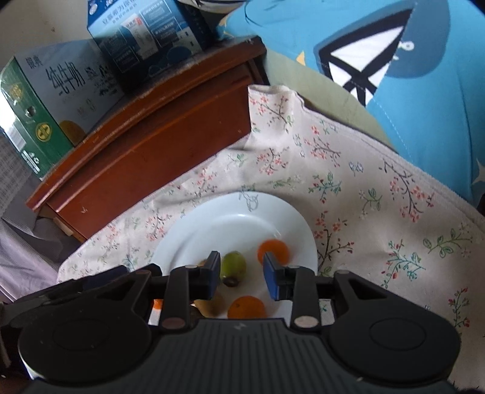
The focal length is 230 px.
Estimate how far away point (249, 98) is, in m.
0.286
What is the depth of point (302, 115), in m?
0.236
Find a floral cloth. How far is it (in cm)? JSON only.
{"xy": [381, 220], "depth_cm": 18.4}
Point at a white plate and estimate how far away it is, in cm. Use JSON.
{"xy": [238, 222], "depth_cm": 27.5}
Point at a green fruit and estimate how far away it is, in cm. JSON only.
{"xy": [233, 264], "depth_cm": 21.2}
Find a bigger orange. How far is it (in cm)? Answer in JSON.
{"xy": [248, 307], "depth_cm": 17.4}
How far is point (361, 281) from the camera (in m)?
0.075
